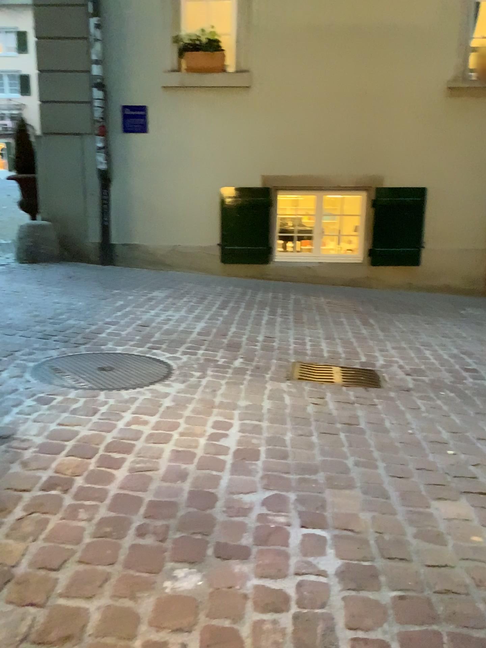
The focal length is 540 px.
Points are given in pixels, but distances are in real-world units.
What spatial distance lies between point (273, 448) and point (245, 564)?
26.1 inches

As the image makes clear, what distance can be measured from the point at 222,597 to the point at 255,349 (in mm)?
2173

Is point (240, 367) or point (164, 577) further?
point (240, 367)

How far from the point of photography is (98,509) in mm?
1553

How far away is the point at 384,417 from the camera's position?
2375 mm

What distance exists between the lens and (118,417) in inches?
84.7

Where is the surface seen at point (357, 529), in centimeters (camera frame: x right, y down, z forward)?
(32, 60, 150)

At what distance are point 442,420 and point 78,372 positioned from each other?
175cm

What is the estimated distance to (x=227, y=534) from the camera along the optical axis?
4.78 ft

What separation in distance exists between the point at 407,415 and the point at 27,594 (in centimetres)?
173

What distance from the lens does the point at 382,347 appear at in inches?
142

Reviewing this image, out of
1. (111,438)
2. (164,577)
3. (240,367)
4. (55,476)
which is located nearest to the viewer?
(164,577)

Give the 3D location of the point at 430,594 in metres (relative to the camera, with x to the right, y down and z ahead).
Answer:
(0.44, 0.65, 1.26)

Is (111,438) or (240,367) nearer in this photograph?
(111,438)

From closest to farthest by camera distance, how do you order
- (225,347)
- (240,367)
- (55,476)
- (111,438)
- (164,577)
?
(164,577)
(55,476)
(111,438)
(240,367)
(225,347)

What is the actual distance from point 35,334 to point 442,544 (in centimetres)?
268

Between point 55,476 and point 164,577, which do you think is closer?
point 164,577

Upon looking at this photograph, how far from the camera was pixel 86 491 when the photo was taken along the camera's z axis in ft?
5.35

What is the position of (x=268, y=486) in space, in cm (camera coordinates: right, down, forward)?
(8, 54, 171)

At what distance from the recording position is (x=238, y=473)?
1.78 m

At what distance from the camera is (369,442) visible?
6.86 ft

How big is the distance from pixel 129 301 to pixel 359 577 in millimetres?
3487

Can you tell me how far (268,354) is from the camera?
10.8ft
